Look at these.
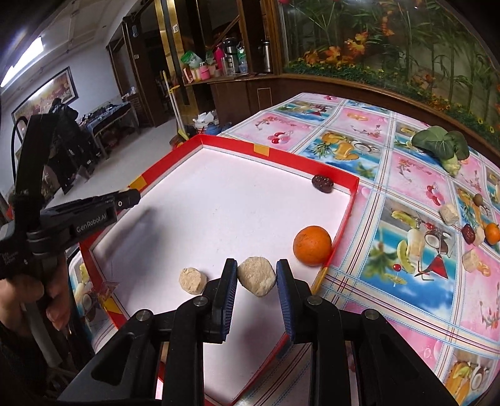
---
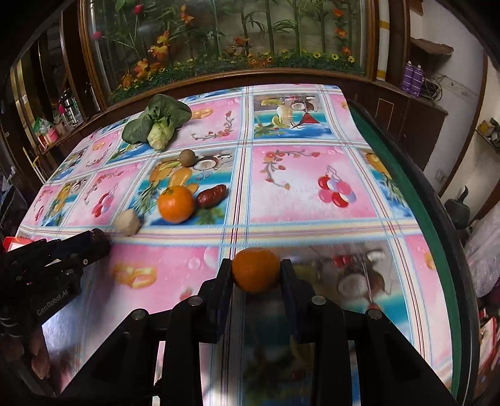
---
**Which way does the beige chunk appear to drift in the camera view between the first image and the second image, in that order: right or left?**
left

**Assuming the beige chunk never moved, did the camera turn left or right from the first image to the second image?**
right

